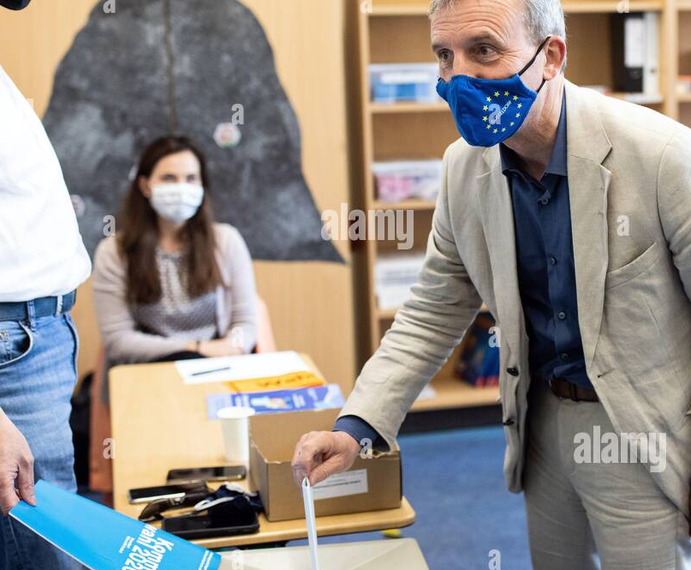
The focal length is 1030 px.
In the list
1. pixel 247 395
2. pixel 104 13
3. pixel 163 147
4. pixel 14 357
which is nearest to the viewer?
pixel 14 357

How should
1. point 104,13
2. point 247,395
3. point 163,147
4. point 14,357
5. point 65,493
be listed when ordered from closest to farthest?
point 65,493 < point 14,357 < point 247,395 < point 163,147 < point 104,13

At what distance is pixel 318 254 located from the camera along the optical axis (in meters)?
3.79

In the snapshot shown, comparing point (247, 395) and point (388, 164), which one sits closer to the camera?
point (247, 395)

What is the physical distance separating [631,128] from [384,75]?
2.59 metres

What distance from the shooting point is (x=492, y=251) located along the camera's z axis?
1495 mm

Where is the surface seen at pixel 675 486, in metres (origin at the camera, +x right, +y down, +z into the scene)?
(0.46, 0.28, 1.44)

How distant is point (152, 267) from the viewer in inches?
115

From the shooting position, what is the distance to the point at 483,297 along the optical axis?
1.59 meters

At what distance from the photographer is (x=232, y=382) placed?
7.36ft

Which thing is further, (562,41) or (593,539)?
(593,539)

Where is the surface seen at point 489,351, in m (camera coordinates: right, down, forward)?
(0.57, 0.27, 4.10)

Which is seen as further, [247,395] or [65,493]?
[247,395]

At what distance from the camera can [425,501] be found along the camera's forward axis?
3.37m

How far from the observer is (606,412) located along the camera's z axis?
4.70 feet

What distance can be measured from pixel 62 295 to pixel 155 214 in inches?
58.7

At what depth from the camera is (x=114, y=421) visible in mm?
2037

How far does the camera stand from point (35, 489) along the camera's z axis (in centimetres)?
118

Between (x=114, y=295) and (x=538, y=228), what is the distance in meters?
1.75

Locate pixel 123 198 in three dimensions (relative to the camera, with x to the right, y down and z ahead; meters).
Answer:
(-0.74, -0.29, 3.47)

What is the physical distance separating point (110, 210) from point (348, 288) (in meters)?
0.90

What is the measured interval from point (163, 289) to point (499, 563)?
48.0 inches

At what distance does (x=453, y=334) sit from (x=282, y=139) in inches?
87.8
